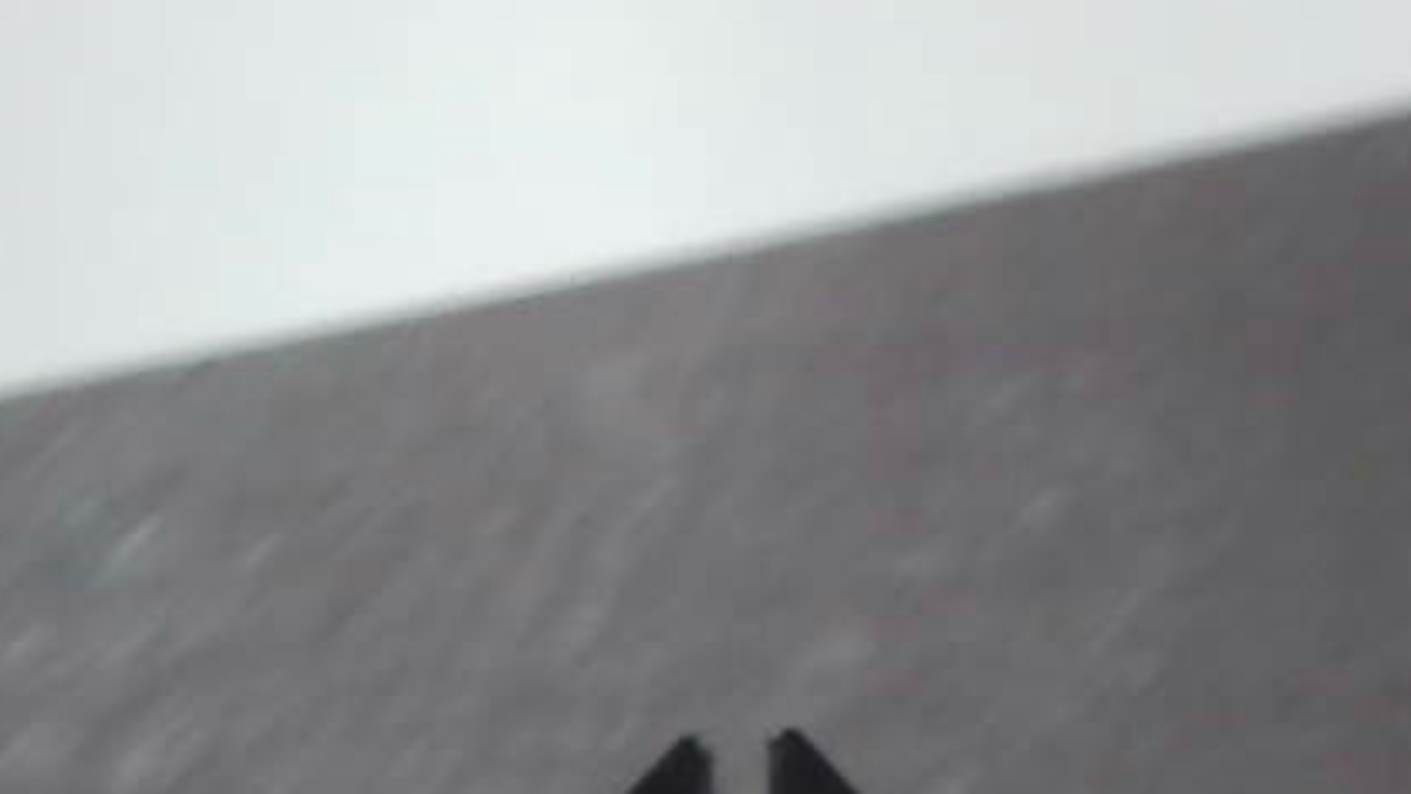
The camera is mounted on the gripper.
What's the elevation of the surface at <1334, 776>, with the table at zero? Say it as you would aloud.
Zero centimetres
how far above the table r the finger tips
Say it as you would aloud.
Twenty-one centimetres
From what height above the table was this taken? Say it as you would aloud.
Twenty-nine centimetres
